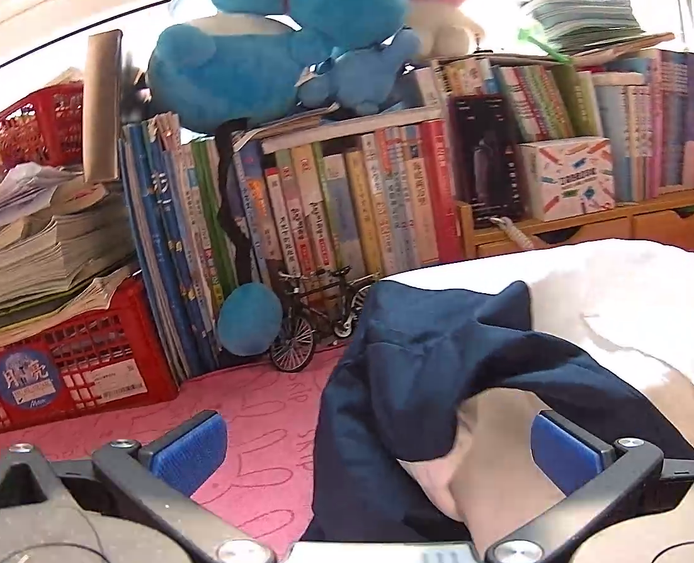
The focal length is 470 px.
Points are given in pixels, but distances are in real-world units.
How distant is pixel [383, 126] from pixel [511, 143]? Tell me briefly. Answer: Close to 0.169 m.
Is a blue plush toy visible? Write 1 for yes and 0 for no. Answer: 1
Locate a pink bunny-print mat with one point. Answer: [258, 431]
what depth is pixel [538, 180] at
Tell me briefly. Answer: Close to 0.540 m.
